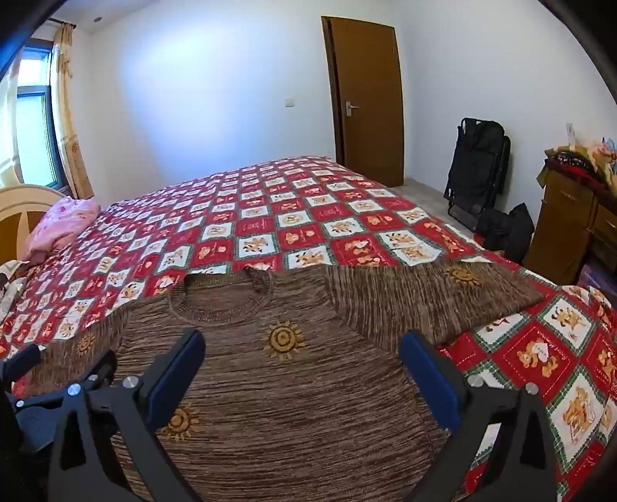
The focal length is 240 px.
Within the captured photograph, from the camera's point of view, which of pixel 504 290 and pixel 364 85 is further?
pixel 364 85

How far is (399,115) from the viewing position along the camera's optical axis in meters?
2.06

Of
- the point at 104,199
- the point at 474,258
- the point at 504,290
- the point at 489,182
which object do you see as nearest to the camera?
the point at 504,290

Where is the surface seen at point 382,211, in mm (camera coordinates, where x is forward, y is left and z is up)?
(551, -200, 128)

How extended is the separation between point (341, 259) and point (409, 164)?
255.0cm

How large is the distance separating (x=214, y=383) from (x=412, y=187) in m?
2.77

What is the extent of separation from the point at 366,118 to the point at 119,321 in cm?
252.1

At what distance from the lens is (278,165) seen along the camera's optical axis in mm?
1168

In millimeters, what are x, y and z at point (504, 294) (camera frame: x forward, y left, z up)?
(239, -285, -42)

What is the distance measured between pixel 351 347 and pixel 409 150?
2721 mm

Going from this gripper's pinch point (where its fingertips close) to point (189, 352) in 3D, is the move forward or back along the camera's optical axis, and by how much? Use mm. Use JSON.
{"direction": "back", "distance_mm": 40}

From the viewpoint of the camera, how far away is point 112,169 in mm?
1604

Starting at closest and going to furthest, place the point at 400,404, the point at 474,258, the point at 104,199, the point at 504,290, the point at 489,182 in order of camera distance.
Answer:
the point at 400,404
the point at 504,290
the point at 474,258
the point at 489,182
the point at 104,199

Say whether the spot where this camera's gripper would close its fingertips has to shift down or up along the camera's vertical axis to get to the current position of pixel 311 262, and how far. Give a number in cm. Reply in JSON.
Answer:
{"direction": "up", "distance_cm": 3.9}

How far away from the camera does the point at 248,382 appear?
0.747 feet

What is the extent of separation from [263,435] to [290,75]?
2.47m

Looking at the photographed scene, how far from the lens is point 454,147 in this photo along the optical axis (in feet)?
5.34

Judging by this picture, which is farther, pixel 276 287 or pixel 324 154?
pixel 324 154

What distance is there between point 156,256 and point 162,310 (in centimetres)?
22.5

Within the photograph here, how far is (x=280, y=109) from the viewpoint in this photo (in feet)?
6.16

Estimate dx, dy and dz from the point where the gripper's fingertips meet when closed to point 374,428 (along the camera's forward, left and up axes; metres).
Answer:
(0.039, -0.065, -0.111)

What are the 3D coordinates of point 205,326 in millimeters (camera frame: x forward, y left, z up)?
(303, 132, -86)

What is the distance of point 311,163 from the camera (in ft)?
3.52

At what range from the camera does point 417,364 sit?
87 millimetres

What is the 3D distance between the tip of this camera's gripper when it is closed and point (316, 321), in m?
0.17

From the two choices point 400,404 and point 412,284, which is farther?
point 412,284

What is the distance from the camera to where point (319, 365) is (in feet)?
0.78
